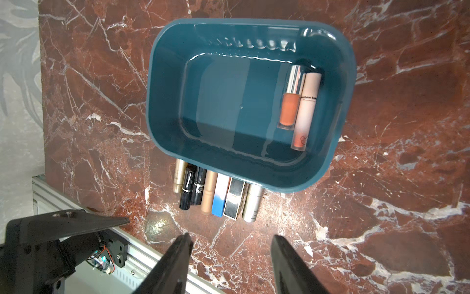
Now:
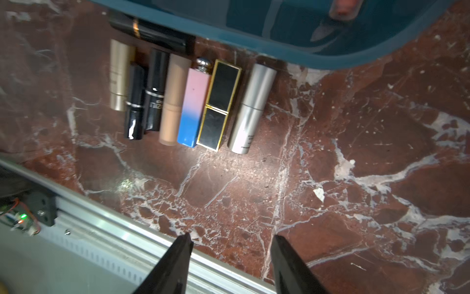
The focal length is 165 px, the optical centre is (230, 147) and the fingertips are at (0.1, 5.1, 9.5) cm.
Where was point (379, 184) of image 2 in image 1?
[349, 245]
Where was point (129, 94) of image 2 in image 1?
[183, 184]
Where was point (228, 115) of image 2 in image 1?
[241, 198]
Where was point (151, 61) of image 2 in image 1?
[197, 168]
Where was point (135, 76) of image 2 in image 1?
[188, 174]
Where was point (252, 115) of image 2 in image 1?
[255, 200]
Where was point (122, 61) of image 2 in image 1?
[181, 167]
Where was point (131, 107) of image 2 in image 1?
[184, 191]
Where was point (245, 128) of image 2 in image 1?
[252, 207]
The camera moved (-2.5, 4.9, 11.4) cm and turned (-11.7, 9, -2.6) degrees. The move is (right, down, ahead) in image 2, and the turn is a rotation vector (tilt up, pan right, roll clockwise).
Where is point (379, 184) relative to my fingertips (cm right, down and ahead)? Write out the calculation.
Match in image 1: (349, 245)
Lens distortion: small
Corrected for the turn = (349, 245) rotated by (11.7, -9, 2.6) degrees = (302, 202)
Shift in x = 302 - 379 = -77 px
Pixels from centre = 302 - 230 = 72 px
Depth = (focal length · move right - pixels from centre · move ahead) / shift = (165 · (-2.5) - 72 · 11.4) / (-77) = (-412.5 - 820.8) / (-77) = -1233.3 / (-77) = 16.0 cm
Right of the camera ≈ 14.6 cm
Down from the camera ≈ 3.4 cm
From the fingertips = (right, down, depth) - fingertips = (14.6, 3.4, 16.0) - (0.1, 5.1, 9.5) = (14.5, -1.7, 6.5) cm
Between the fingers? no
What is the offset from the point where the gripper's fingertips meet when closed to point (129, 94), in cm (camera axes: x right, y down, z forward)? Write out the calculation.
Match in image 1: (183, 184)
Lens distortion: small, but non-square pixels can throw off triangulation
Depth ≈ 16.9 cm
Right of the camera ≈ -10.4 cm
Down from the camera ≈ -5.0 cm
From the fingertips = (right, down, depth) - fingertips = (-10.4, -5.0, 16.9) - (0.1, 5.1, 9.5) = (-10.5, -10.1, 7.4) cm
Between the fingers? no
